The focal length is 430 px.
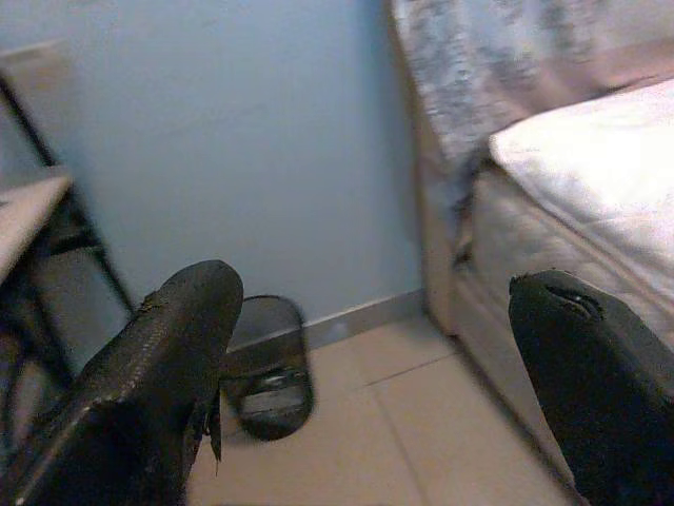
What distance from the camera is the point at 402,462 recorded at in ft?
2.854

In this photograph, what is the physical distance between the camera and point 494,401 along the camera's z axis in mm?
939

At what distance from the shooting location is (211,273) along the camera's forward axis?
91 mm

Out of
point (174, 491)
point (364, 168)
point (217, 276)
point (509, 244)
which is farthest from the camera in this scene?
point (364, 168)

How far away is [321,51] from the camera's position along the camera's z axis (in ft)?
2.814

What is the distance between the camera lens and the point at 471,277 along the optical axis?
94.0 centimetres

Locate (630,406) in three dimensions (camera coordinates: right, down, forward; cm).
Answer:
(4.3, 2.2, 6.4)

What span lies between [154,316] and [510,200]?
75.3 centimetres

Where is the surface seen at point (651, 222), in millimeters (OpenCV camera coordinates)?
(374, -40, 525)

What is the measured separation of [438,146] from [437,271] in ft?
1.185

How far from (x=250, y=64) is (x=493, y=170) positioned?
0.509m

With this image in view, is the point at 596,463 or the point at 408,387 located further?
the point at 408,387

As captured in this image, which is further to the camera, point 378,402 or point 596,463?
point 378,402

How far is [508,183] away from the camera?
0.756 meters

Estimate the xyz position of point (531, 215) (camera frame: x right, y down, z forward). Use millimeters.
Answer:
(305, -65, 703)

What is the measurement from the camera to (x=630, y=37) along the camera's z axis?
0.842 meters

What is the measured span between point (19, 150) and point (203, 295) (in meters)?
0.938

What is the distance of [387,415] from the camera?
3.123 ft

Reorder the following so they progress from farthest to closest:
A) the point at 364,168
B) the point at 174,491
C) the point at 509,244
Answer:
1. the point at 364,168
2. the point at 509,244
3. the point at 174,491

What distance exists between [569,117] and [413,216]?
0.397 metres

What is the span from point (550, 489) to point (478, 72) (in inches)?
30.40

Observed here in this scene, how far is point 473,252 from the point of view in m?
0.909
